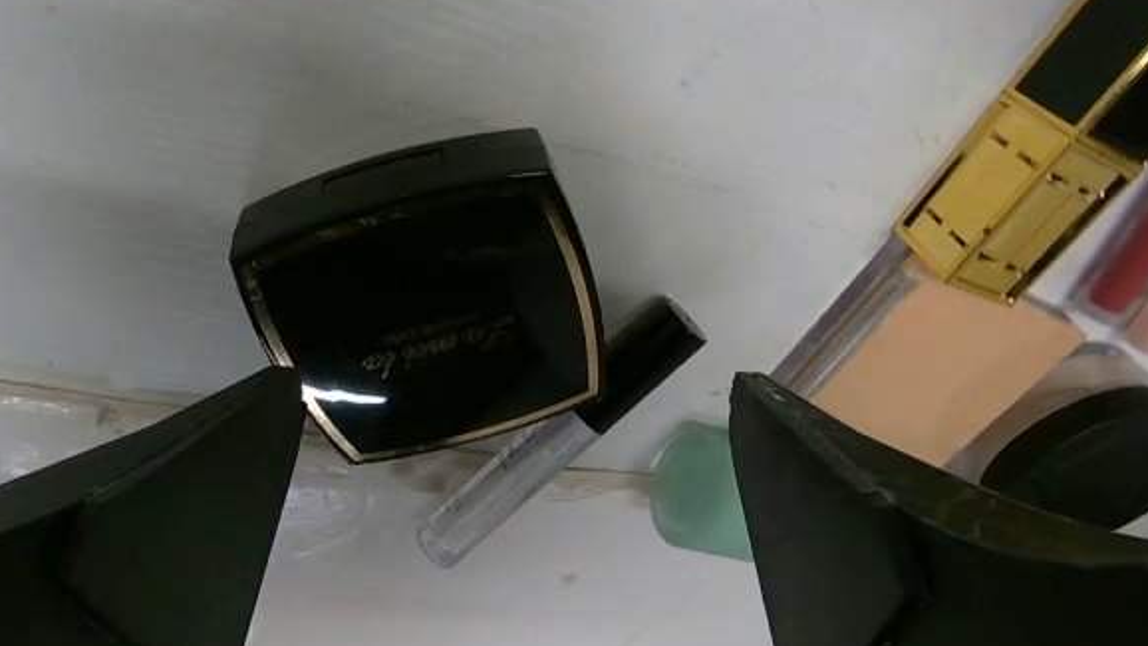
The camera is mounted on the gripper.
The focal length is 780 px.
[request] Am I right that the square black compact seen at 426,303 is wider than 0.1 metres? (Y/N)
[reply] N
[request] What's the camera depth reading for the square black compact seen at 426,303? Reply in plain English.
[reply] The distance from the camera to the square black compact seen at 426,303 comes out to 0.151 metres.
